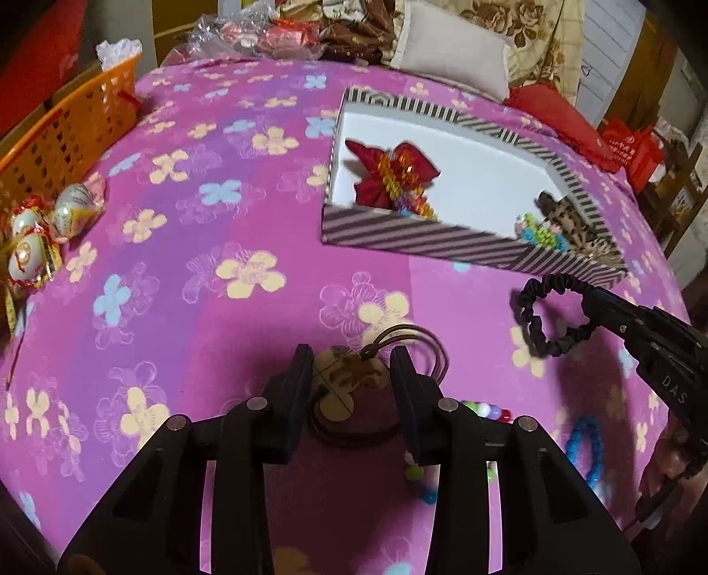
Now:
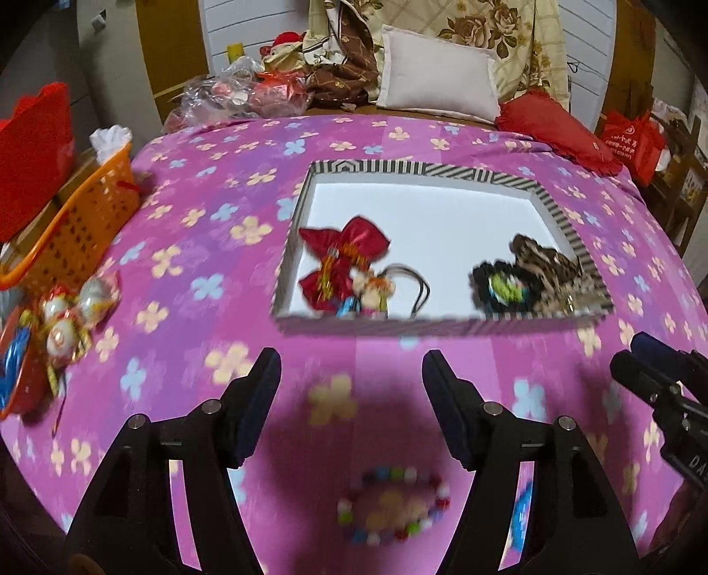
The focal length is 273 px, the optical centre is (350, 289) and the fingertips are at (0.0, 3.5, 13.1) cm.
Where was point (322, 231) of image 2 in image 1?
[369, 148]
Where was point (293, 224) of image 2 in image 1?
[337, 135]
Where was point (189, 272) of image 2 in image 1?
[197, 177]
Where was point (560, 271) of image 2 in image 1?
[582, 232]
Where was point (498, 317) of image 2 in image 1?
[548, 250]
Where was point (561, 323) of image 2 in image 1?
[590, 273]
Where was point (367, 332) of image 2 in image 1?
[421, 250]
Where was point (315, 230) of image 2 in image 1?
[362, 146]
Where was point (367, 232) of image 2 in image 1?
[416, 158]
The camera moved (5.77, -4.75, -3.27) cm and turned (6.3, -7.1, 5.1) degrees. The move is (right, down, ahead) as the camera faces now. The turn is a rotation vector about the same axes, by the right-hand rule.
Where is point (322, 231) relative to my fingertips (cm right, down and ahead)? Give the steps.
Match in image 1: (369, 148)
Lens distortion: large, but it mostly cancels out here
Without the rotation = (369, 148) rotated by (-6.3, 7.1, -5.1) degrees = (391, 180)
Shift in x = 391 − 322 = 69 px
Pixels from centre = 391 − 350 = 41 px
Depth = (focal length × move right − pixels from centre × move ahead) / shift = (273 × 5.77 − 41 × (-3.27)) / 69 = (1575.21 − (-134.07)) / 69 = 1709.28 / 69 = 24.8 cm
Right of the camera = (x − centre x) × depth / focal length = (322 − 350) × 24.8 / 273 = -2.5 cm
Down from the camera = (y − centre y) × depth / focal length = (231 − 289) × 24.8 / 273 = -5.3 cm
From the fingertips = (right, down, depth) − fingertips = (-2.5, -5.3, 24.8) − (0.0, 3.5, 13.1) = (-2.5, -8.8, 11.7) cm
Would closing now pinch that exact spot? no
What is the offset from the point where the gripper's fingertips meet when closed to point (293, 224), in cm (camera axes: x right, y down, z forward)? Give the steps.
Match in image 1: (337, 135)
Lens distortion: large, but it mostly cancels out here
Without the rotation = (337, 135) rotated by (-6.3, 7.1, -5.1) degrees = (359, 173)
Shift in x = 359 − 293 = 66 px
Pixels from centre = 359 − 350 = 9 px
Depth = (focal length × move right − pixels from centre × move ahead) / shift = (273 × 5.77 − 9 × (-3.27)) / 66 = (1575.21 − (-29.43)) / 66 = 1604.64 / 66 = 24.3 cm
Right of the camera ≈ -5.3 cm
Down from the camera ≈ -6.0 cm
From the fingertips = (right, down, depth) − fingertips = (-5.3, -6.0, 24.3) − (0.0, 3.5, 13.1) = (-5.3, -9.5, 11.2) cm
Would closing now pinch that exact spot? no
